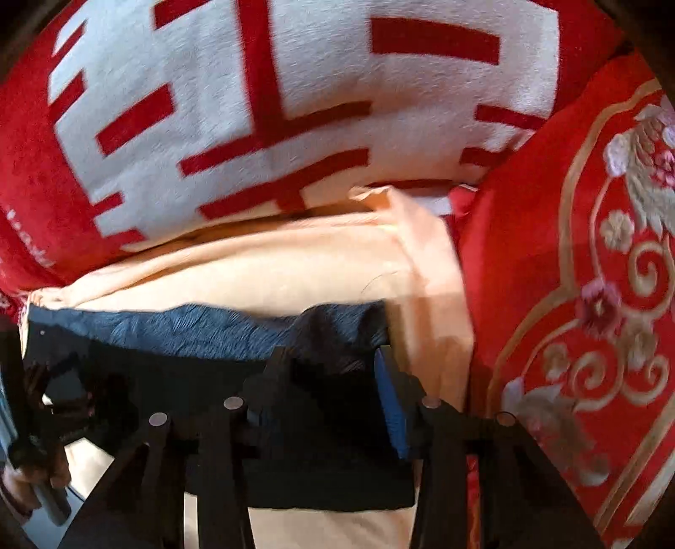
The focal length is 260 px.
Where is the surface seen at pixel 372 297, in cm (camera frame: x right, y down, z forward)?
(2.8, 0.7, 16.5)

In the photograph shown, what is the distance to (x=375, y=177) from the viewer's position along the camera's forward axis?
0.472ft

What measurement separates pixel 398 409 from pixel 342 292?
0.330 feet

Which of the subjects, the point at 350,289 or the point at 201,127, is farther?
the point at 350,289

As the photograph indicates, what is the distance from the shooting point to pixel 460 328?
14.3 centimetres

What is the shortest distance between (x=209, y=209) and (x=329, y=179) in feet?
0.253

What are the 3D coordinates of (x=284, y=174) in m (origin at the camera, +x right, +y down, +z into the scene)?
(-0.024, -0.061, 0.130)

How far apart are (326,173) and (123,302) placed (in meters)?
0.266

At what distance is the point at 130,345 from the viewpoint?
0.188m

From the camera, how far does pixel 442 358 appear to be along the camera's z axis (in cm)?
14.2

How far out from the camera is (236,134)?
0.340 ft

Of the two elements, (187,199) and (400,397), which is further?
(187,199)

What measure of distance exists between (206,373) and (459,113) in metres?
0.225

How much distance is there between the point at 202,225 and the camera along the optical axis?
0.160 m

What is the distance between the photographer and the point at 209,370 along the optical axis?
16.3 centimetres

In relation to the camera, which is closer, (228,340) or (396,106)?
(396,106)

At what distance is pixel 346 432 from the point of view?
0.132 meters
